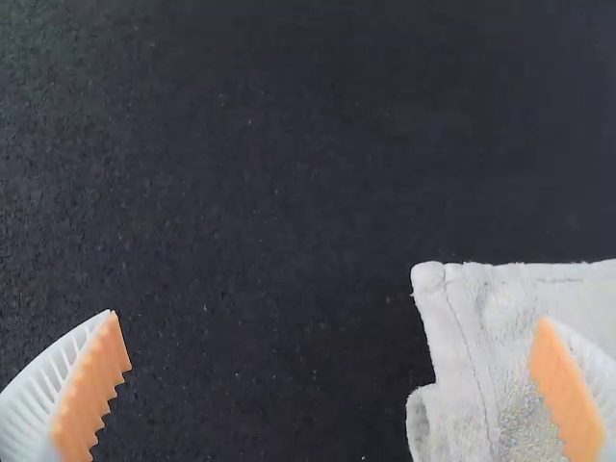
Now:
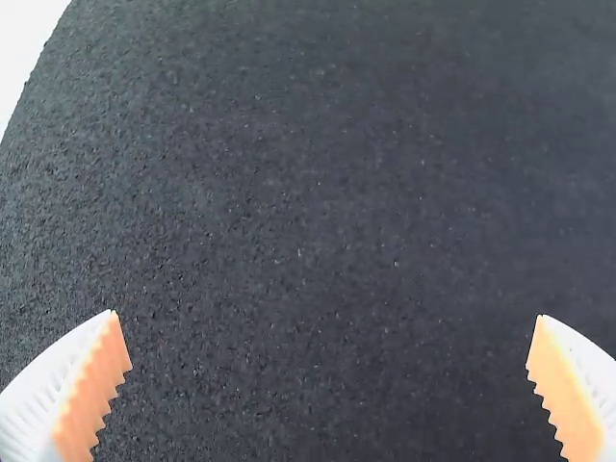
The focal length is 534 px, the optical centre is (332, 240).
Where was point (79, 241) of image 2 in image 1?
out of view
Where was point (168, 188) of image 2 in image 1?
[10, 187]
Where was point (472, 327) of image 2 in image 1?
[299, 296]
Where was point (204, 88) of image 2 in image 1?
[44, 82]
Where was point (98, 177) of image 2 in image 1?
out of view
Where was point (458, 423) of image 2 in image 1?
[289, 401]
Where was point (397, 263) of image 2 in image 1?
[215, 234]
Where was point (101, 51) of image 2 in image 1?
out of view
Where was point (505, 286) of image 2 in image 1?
[340, 246]
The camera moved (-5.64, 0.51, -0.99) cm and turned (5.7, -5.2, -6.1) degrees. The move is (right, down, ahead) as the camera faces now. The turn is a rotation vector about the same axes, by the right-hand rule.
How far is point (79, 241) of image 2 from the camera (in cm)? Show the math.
Same point in image 1: out of view, so can't triangulate
Depth: about 21.2 cm
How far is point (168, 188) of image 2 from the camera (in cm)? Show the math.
Same point in image 1: (10, 187)
Lens distortion: too large to triangulate
Depth: about 23.1 cm
